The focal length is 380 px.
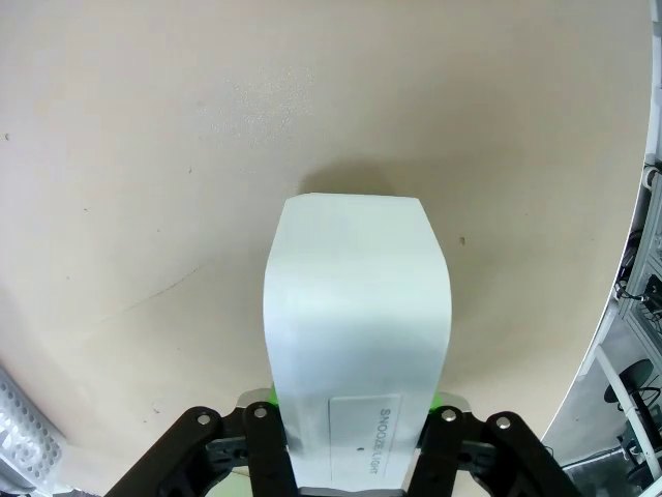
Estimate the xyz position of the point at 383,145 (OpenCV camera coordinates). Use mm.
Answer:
(20, -39, 122)

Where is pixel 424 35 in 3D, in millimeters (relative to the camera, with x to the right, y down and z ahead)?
(31, -70, 101)

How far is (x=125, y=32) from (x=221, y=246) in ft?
0.310

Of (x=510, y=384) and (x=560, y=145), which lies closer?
(x=560, y=145)

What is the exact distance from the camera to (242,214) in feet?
0.469

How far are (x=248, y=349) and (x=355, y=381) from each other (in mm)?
99

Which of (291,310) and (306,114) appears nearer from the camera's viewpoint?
(291,310)

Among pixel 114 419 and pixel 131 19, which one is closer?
pixel 131 19

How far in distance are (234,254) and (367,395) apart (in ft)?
0.271

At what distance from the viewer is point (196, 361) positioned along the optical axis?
19.4 cm

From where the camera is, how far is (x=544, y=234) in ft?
0.432

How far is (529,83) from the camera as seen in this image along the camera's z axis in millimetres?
103

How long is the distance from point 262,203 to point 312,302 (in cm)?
6.3

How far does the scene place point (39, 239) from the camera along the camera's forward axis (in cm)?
16.3

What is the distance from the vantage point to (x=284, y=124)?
4.80 inches

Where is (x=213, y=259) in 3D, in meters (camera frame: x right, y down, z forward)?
(-0.047, 0.000, 0.156)

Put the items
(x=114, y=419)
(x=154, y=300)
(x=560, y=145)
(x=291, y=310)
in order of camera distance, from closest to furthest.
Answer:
1. (x=291, y=310)
2. (x=560, y=145)
3. (x=154, y=300)
4. (x=114, y=419)

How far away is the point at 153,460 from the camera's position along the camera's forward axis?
0.089 metres

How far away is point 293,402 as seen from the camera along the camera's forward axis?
0.102m

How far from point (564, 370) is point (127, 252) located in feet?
0.762

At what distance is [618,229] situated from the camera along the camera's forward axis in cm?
12.5

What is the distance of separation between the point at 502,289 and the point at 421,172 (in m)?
0.064

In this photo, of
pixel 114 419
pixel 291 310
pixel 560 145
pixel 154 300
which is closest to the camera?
pixel 291 310
